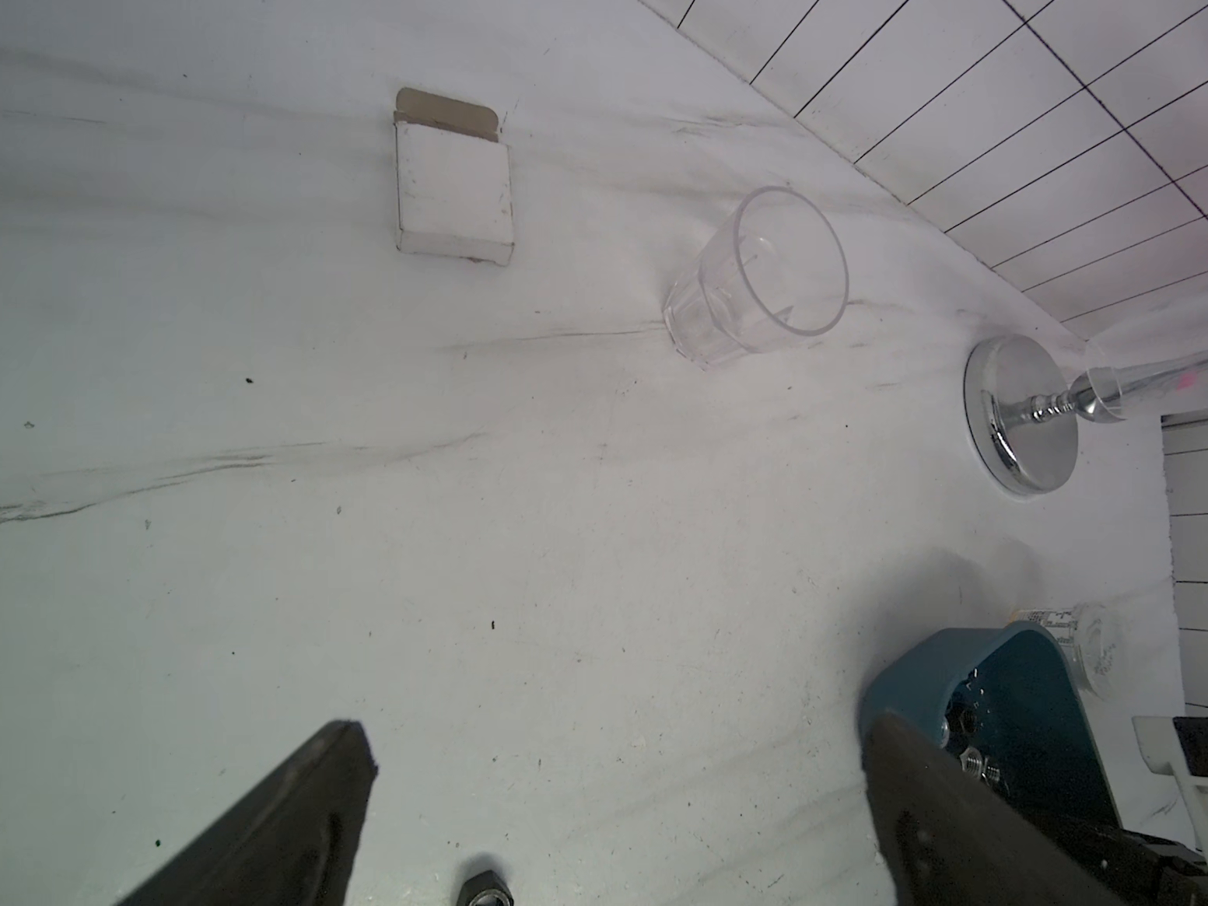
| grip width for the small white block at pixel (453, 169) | 6.1 cm |
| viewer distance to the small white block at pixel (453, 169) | 28.8 cm |
